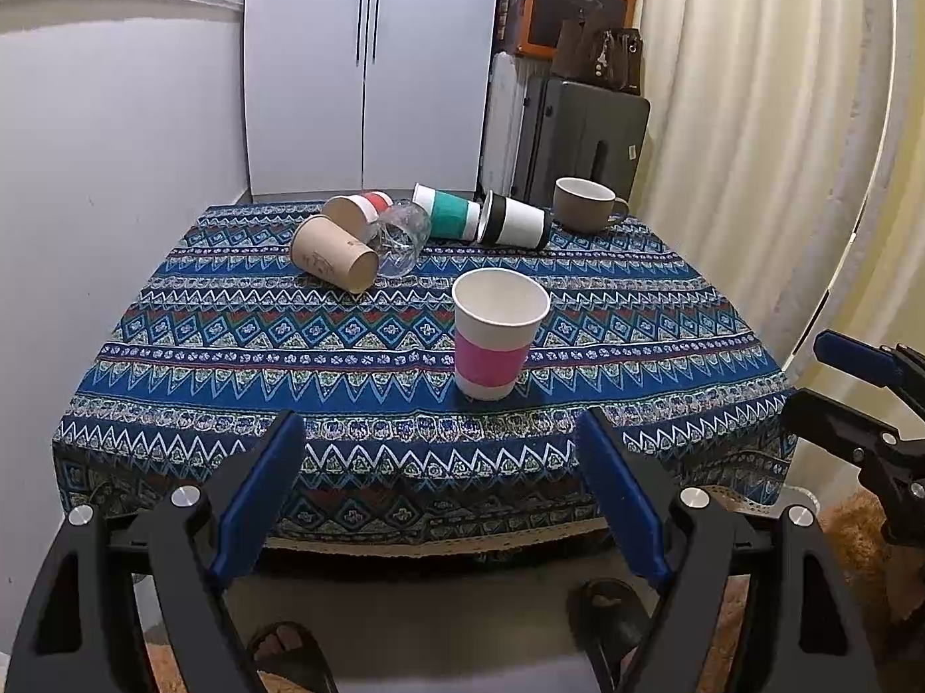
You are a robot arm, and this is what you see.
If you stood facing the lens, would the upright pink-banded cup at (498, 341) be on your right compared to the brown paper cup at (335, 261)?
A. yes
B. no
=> B. no
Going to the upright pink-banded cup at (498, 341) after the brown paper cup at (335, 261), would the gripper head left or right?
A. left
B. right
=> B. right
